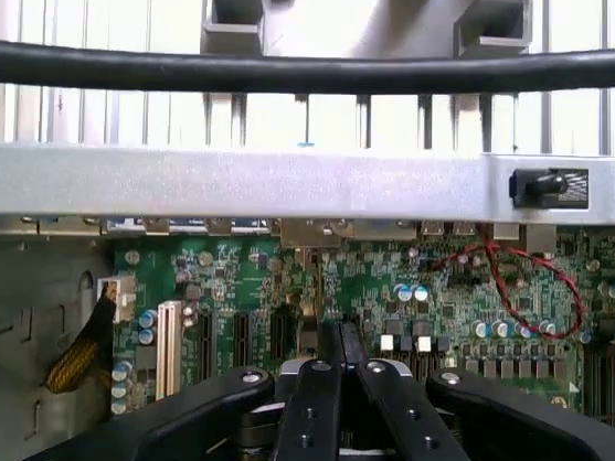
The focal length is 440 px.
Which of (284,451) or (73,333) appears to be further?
(73,333)

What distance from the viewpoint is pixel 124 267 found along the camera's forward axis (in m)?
0.248

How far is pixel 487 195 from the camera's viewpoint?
102 millimetres

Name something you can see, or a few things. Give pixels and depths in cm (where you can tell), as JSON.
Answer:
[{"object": "black cable", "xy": [307, 72]}, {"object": "motherboard", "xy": [451, 275], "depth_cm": 25.3}, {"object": "case wall", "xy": [283, 180], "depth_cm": 9.8}]

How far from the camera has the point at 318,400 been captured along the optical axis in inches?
3.80

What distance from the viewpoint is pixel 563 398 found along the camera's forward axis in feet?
0.834

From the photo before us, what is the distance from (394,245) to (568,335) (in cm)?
11.4

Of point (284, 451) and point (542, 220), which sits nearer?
point (284, 451)

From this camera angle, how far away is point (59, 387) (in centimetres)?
18.2

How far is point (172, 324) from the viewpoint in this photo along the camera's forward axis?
0.774 feet

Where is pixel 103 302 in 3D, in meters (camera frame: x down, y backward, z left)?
(0.034, -0.203, 0.096)

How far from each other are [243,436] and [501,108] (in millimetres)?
260

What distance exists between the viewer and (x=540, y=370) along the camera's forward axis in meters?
0.249

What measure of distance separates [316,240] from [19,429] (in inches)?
5.84

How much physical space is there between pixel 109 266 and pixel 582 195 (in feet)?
0.785

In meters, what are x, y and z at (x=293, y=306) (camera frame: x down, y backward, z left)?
(0.043, -0.251, 0.008)

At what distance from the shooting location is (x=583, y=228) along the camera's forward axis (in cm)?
25.7

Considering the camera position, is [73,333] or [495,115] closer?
[73,333]
